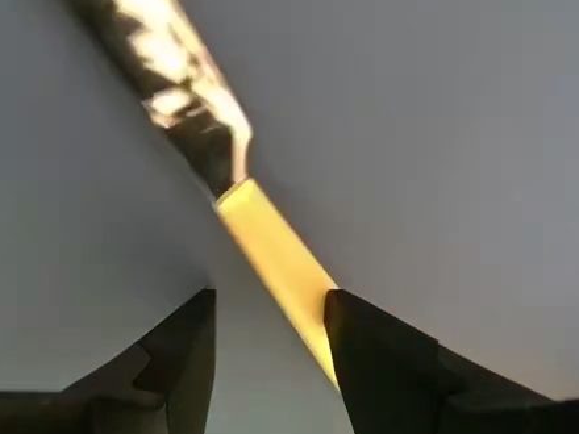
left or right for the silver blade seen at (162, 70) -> Left
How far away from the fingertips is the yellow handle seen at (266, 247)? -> ~2.1 centimeters
